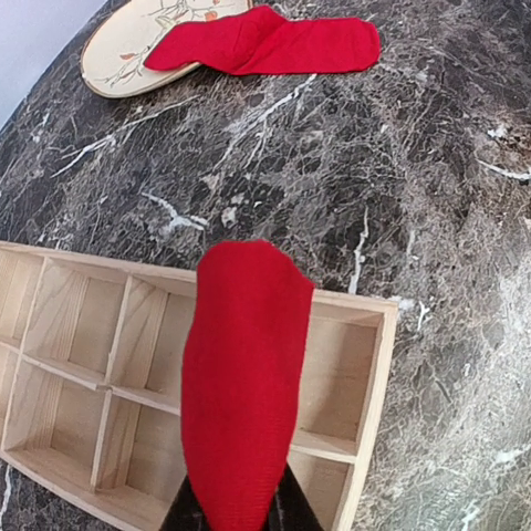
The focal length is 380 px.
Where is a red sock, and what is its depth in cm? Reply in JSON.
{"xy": [243, 354], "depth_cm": 7.7}
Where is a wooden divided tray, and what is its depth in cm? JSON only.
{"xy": [69, 376], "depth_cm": 21.6}
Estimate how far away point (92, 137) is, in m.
0.353
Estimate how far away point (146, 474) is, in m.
0.233
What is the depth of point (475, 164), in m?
0.231
